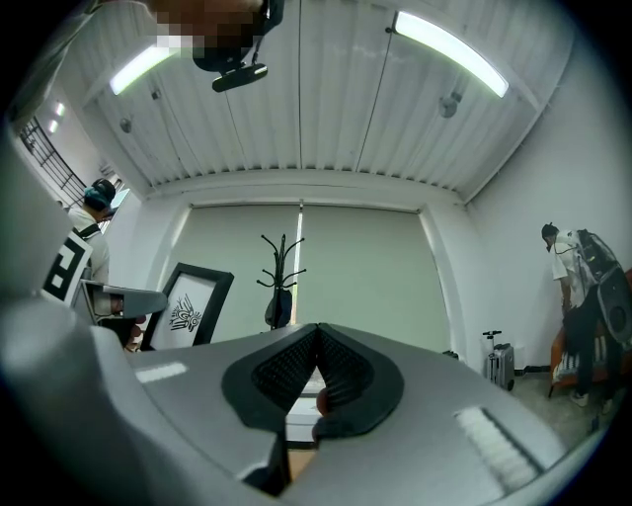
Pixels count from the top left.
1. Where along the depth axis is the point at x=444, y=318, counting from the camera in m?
It's roughly 1.32 meters from the lens.
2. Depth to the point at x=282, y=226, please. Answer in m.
I'd estimate 1.77 meters.
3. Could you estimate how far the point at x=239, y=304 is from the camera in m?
1.33 meters, roughly.
